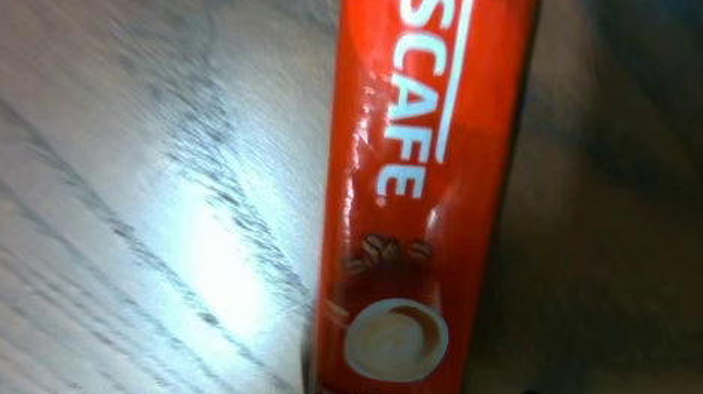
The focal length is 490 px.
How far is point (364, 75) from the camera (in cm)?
7.4
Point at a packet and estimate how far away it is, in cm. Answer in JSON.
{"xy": [430, 59], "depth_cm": 7.3}
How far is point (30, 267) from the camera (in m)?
0.10
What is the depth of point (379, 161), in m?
0.08
